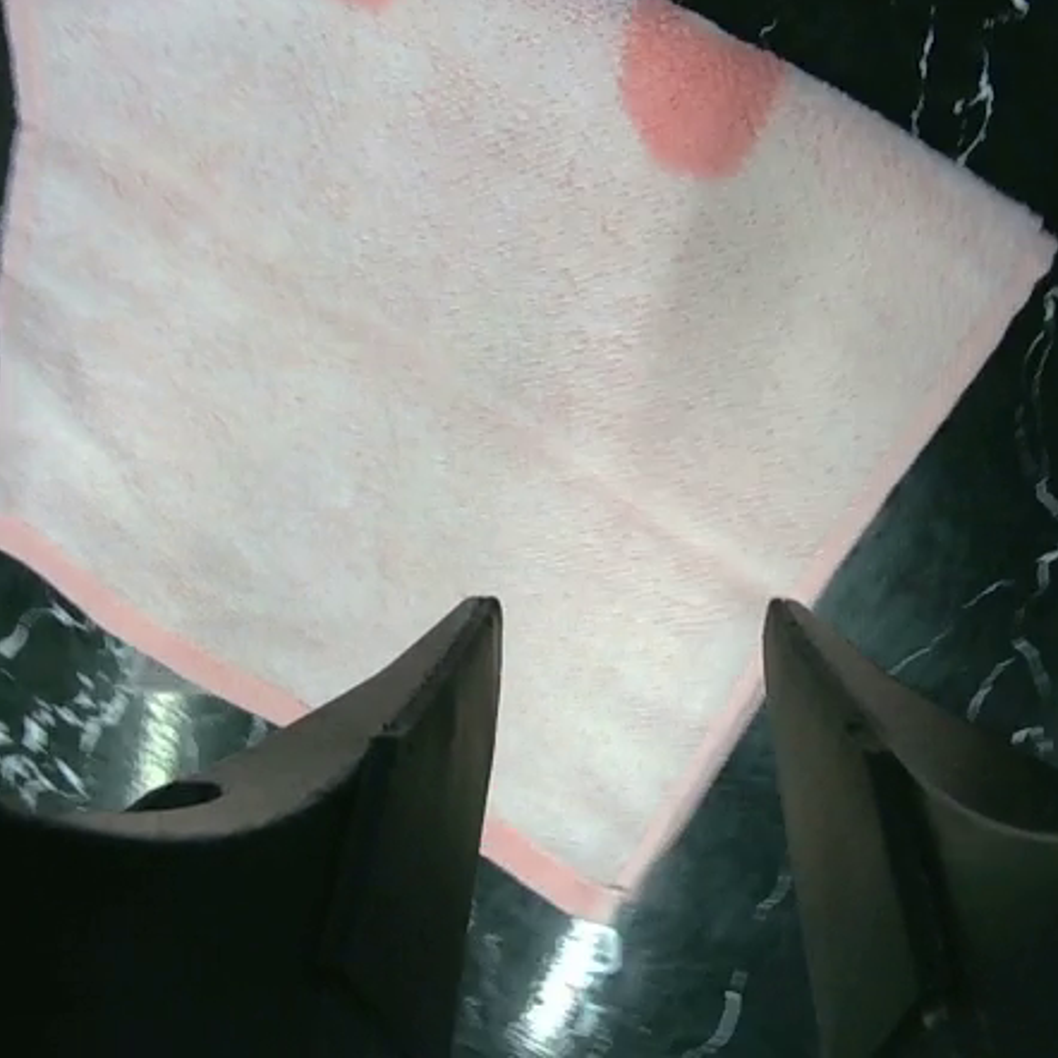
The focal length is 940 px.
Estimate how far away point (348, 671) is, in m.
0.280
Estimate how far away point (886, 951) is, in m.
0.078
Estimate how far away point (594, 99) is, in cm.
20.0
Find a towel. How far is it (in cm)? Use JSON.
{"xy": [436, 274], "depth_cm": 22.9}
